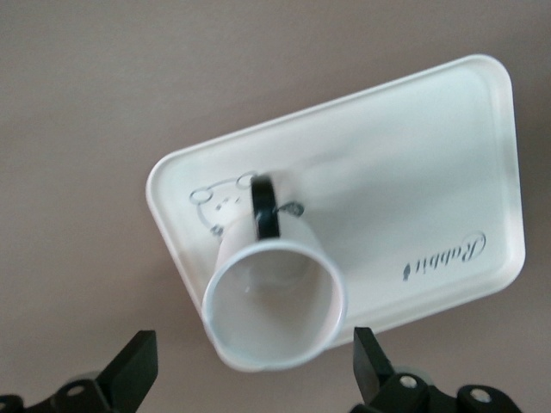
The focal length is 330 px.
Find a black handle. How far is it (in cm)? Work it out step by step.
Pixel: (264, 206)
Edge pixels: (253, 208), (276, 205)
Span in the image = √((276 - 253)² + (208 - 205)²) = 23 px
Physical span ≈ 1.5 cm
Depth = focal length × physical span / span in the image = 330 × 1.5 / 23 = 21.5 cm
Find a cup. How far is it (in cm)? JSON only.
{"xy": [274, 310], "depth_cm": 28.6}
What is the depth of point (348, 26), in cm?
25.2
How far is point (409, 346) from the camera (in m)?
0.34
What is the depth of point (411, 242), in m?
0.31
